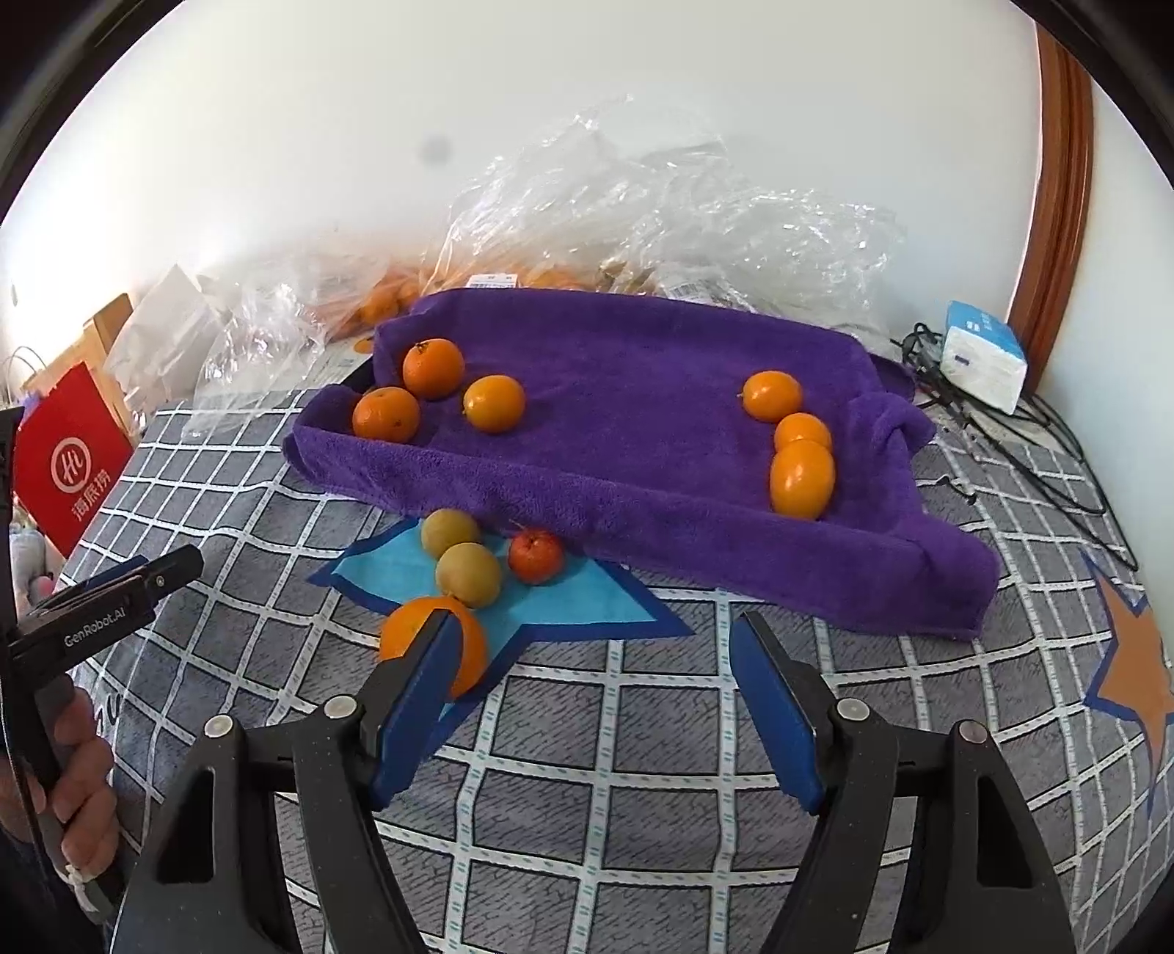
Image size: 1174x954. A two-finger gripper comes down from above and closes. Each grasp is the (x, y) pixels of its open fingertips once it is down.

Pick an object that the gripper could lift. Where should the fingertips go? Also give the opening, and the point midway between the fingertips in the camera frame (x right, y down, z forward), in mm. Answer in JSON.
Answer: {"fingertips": [[453, 415], [535, 429]], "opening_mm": 54, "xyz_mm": [-58, -44, 248]}

